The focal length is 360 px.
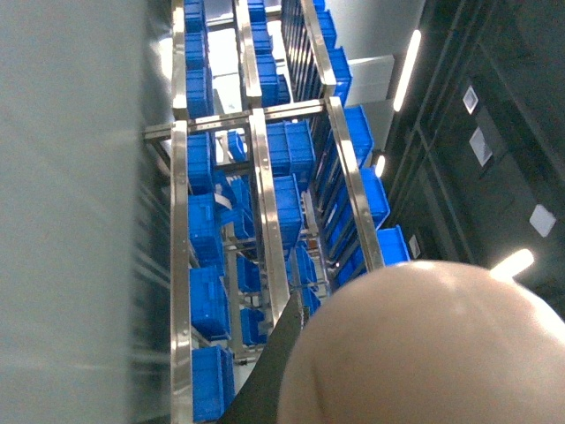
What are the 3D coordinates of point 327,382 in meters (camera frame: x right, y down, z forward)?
(0.007, 0.032, 0.070)

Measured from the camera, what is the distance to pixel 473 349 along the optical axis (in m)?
0.064

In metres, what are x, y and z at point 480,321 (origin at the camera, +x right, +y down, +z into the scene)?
(0.036, 0.019, 0.068)

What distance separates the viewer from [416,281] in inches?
3.05

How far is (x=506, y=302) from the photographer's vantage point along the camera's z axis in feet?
0.231

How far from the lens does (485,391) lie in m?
0.059

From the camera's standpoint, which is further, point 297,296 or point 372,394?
point 297,296

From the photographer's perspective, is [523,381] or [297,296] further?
[297,296]

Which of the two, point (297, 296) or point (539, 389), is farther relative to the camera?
point (297, 296)

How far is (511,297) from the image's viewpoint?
0.072 meters

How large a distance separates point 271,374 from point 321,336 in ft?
0.063

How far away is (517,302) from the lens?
7.1 centimetres

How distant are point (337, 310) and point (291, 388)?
0.019 metres

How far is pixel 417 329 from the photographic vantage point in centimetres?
6.9

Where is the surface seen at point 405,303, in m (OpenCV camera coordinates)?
(0.024, 0.017, 0.073)

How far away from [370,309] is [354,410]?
0.78 inches

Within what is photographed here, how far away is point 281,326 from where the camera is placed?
0.101 metres

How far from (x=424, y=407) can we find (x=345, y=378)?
0.048 feet

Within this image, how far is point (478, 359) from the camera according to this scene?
0.206ft

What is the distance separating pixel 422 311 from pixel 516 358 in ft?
0.057
